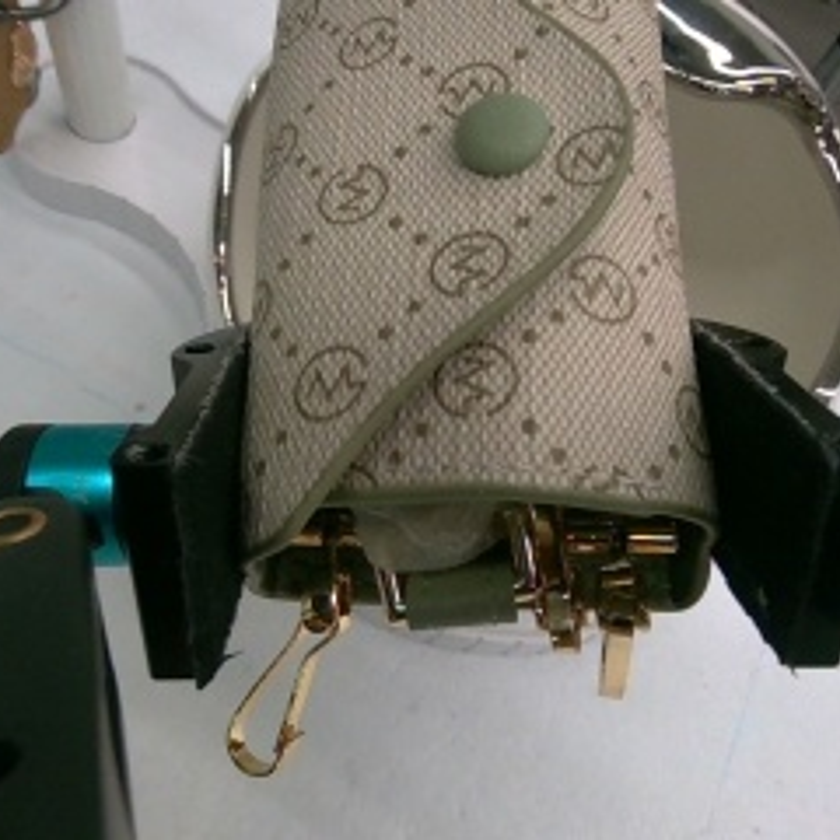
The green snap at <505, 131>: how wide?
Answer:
1.0 cm
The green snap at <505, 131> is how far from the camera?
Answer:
8.7 cm
